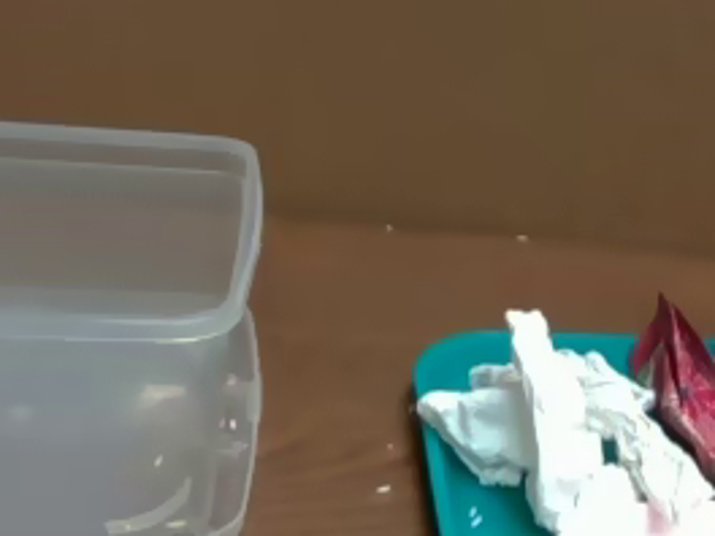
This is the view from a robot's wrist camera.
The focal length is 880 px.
If you measured from the camera, how much farther would the spot at pixel (272, 204) be than the spot at pixel (88, 391)? roughly 337 mm
is the camera less than 240 mm away from the spot at pixel (445, 28)
Answer yes or no. no
Depth of the spot at pixel (220, 247) from the viewer? roughly 442 mm
I'd like the distance from the camera to the spot at pixel (421, 147). roughly 598 mm
